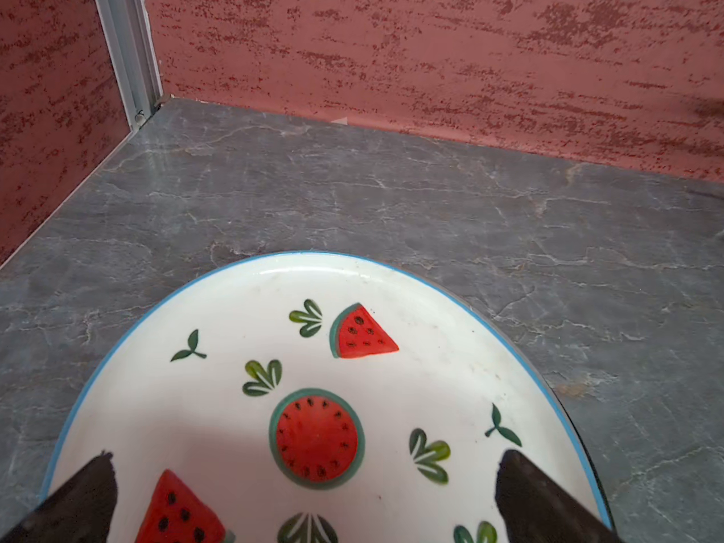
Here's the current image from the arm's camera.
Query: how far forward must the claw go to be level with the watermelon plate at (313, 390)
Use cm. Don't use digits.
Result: Seven centimetres.
